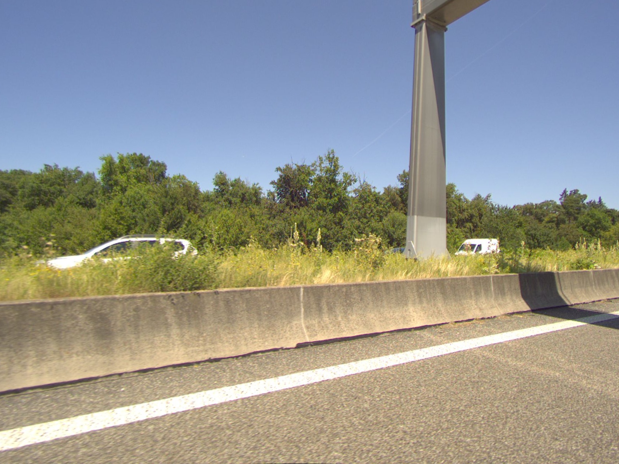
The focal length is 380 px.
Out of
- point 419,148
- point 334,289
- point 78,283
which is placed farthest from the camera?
point 419,148

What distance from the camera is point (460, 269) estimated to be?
7.75 metres

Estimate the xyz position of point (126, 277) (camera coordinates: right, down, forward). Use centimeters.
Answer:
(-231, 54, 473)

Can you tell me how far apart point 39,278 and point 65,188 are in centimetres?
6425

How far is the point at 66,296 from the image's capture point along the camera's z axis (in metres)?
3.89

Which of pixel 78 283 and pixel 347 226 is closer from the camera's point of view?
pixel 78 283

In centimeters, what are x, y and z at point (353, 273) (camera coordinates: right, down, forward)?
(73, 66, 636)

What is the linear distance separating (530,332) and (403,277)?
7.07 ft

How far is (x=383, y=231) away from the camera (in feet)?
180

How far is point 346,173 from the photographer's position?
59711 mm

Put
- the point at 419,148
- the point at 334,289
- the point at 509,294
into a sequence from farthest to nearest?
the point at 419,148, the point at 509,294, the point at 334,289

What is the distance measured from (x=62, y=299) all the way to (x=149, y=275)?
1029mm

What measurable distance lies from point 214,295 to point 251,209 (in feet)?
149

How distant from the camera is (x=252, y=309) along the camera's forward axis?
16.1 feet

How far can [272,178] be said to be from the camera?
62.7 meters

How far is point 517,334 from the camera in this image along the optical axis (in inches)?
239

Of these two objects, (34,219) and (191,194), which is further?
(191,194)

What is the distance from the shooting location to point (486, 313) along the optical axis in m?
7.39

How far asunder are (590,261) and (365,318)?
8505 millimetres

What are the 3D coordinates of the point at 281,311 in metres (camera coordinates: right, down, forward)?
(-0.38, 1.03, 5.11)

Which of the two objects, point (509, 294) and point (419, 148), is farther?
point (419, 148)

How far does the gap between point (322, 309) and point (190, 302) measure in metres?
1.93

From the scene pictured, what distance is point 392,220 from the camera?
55.7m
